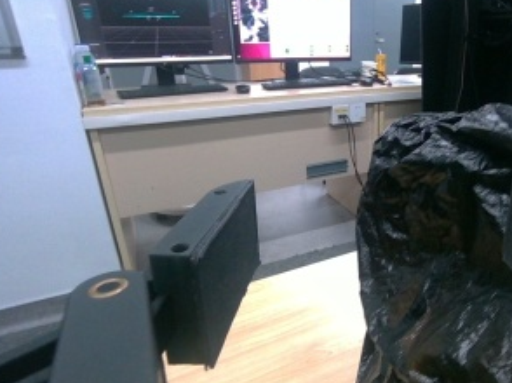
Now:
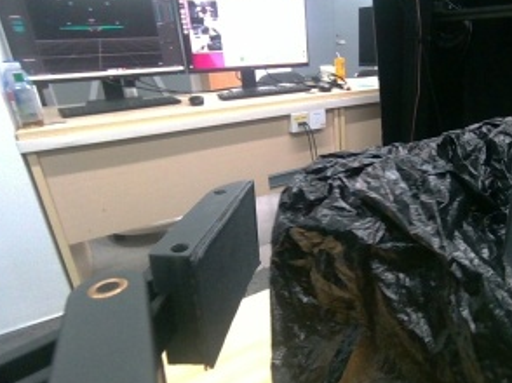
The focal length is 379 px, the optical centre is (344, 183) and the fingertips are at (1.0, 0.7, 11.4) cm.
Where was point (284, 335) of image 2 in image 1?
[371, 268]
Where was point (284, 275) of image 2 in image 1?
[374, 215]
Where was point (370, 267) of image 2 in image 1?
[473, 191]
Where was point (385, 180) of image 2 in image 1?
[486, 121]
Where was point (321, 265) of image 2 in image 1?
[419, 197]
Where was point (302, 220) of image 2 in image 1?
[400, 160]
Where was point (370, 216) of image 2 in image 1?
[472, 150]
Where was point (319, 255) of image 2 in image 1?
[418, 188]
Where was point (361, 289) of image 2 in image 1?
[462, 213]
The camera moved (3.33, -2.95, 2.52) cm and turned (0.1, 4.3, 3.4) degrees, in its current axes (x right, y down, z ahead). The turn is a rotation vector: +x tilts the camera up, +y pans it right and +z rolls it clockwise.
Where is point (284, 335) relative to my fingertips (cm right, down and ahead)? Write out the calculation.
Match in image 1: (371, 268)
Lens distortion: small
With the camera's turn undone = (371, 268) rotated by (-0.1, -4.3, -3.4) degrees = (348, 268)
Disparity in y = 268 - 335 = -67 px
Pixels from centre = 268 - 183 = 85 px
Depth = (focal length · move down - pixels from centre · move ahead) / disparity = (379 · (-2.95) - 85 · 2.52) / (-67) = (-1118.05 - 214.2) / (-67) = -1332.25 / (-67) = 19.9 cm
Right of the camera = (x - centre x) · depth / focal length = (284 - 344) · 19.9 / 379 = -3.2 cm
Down from the camera = (y - centre y) · depth / focal length = (335 - 183) · 19.9 / 379 = 8.0 cm
From the fingertips = (right, down, depth) - fingertips = (-3.2, 8.0, 19.9) - (1.0, 0.7, 11.4) = (-4.2, 7.3, 8.5) cm
Between the fingers? no
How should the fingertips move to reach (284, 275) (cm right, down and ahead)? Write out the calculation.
Match in image 1: (374, 215)
Lens distortion: small
With the camera's turn undone = (374, 215) rotated by (-0.1, -4.3, -3.4) degrees = (347, 215)
Disparity in x = 347 - 284 = 63 px
Pixels from centre = 347 - 344 = 3 px
Depth = (focal length · move right - pixels from centre · move ahead) / disparity = (379 · 3.33 - 3 · 2.52) / 63 = (1262.07 - 7.56) / 63 = 1254.51 / 63 = 19.9 cm
Right of the camera = (x - centre x) · depth / focal length = (284 - 344) · 19.9 / 379 = -3.2 cm
Down from the camera = (y - centre y) · depth / focal length = (275 - 183) · 19.9 / 379 = 4.8 cm
From the fingertips = (right, down, depth) - fingertips = (-3.2, 4.8, 19.9) - (1.0, 0.7, 11.4) = (-4.2, 4.1, 8.5) cm
Between the fingers? no
